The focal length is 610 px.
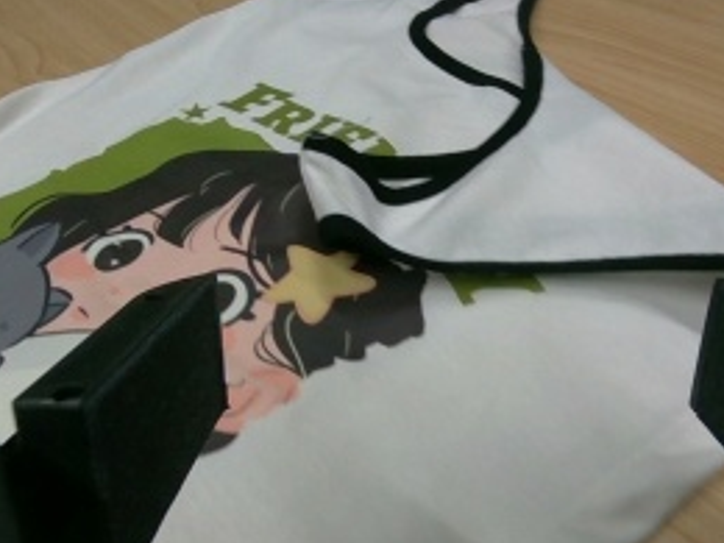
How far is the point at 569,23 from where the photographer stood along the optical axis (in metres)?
0.345

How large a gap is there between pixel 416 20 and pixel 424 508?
0.275 metres

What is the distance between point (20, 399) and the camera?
0.066 metres

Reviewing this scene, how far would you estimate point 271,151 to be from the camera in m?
0.261

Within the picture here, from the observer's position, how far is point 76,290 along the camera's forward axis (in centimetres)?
20.7

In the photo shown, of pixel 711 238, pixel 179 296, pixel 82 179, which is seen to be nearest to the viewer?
pixel 179 296

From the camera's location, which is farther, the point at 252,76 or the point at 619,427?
the point at 252,76

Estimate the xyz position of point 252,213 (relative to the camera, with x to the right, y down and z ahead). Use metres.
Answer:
(-0.041, -0.022, 0.231)

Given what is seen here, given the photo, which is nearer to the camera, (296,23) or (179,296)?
(179,296)

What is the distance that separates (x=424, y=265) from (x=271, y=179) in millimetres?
81

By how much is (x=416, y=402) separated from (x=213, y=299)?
0.291 ft

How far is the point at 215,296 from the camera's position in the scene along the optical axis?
0.318 ft

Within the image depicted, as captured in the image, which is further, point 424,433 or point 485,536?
point 424,433

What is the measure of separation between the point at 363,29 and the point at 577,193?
17.8 cm

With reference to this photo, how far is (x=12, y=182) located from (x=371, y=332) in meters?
0.168

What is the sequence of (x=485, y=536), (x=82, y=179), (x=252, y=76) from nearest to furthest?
(x=485, y=536) → (x=82, y=179) → (x=252, y=76)

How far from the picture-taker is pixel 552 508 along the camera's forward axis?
0.143 metres

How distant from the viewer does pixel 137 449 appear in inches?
2.91

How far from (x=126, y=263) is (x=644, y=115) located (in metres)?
0.231

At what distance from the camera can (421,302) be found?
0.644ft

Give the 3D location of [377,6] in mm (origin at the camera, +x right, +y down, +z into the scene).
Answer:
(10, -158, 359)

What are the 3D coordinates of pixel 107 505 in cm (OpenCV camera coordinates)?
(-2.8, 2.5, 6.8)

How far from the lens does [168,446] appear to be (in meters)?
0.082
